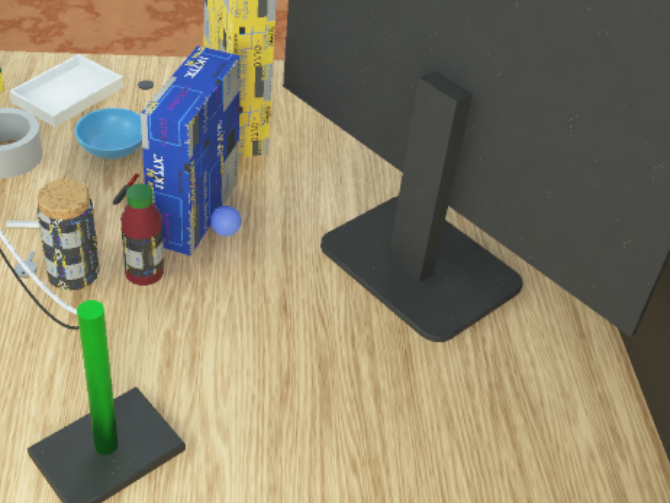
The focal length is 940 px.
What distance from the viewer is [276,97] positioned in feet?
4.75

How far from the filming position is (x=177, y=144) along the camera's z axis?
106.2 cm

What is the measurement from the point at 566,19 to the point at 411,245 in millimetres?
368

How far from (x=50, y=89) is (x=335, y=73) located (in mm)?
508

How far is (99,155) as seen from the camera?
1277mm

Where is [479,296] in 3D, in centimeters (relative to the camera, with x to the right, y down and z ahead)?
(17.5, 5.4, 116.0)

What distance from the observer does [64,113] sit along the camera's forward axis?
1350mm

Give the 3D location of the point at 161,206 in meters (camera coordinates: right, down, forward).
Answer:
(-0.212, -0.055, 1.136)

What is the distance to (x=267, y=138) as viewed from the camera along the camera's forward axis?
4.341 feet

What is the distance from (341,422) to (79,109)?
2.158ft

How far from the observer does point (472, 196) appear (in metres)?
1.07

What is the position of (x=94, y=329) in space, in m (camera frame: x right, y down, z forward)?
(-0.210, 0.069, 0.815)

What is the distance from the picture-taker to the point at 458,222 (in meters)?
1.27

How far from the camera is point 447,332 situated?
111.2cm

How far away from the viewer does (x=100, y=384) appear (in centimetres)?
86.7
